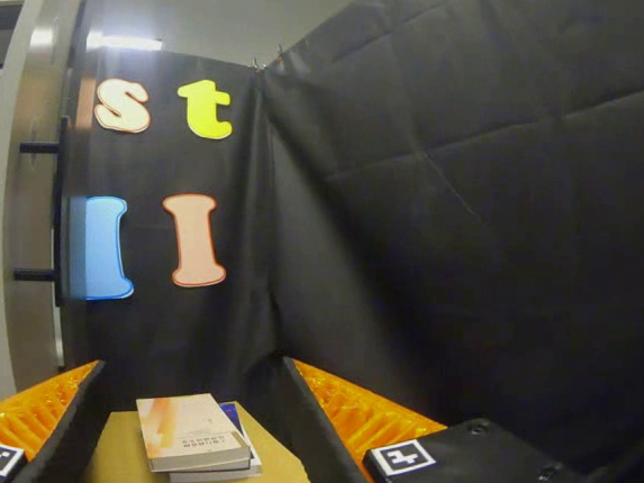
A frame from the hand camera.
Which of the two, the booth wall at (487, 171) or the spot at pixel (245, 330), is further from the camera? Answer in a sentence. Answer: The spot at pixel (245, 330) is farther.
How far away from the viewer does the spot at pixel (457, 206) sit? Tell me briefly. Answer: Estimated at 0.79 meters.
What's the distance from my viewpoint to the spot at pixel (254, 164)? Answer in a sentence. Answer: It's 1.30 meters away.
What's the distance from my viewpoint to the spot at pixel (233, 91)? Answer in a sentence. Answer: That's 1.31 meters.
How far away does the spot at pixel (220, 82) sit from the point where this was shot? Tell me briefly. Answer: Estimated at 1.27 meters.
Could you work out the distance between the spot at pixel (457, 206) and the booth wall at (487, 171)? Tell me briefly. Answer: About 0.11 meters, straight-line.
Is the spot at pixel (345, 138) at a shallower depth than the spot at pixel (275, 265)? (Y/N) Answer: Y
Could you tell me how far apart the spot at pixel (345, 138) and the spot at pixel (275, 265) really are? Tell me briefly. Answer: Straight line: 0.54 meters.
